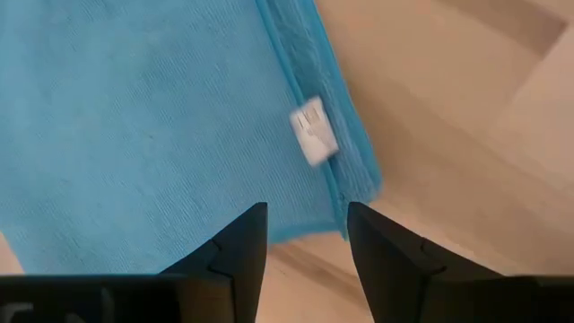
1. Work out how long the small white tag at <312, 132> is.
2.8 centimeters.
